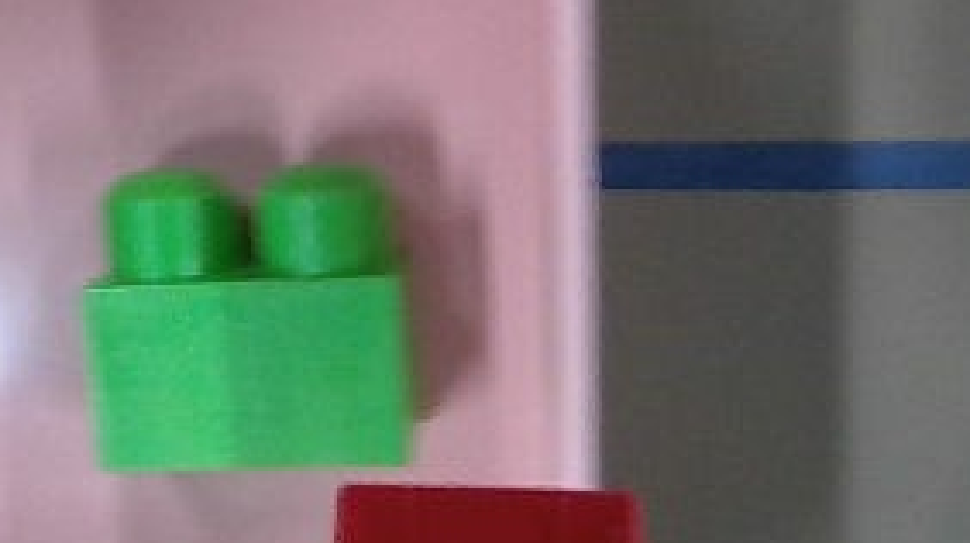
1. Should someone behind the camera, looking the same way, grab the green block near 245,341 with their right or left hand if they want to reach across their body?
right
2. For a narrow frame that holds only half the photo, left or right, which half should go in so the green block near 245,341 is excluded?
right
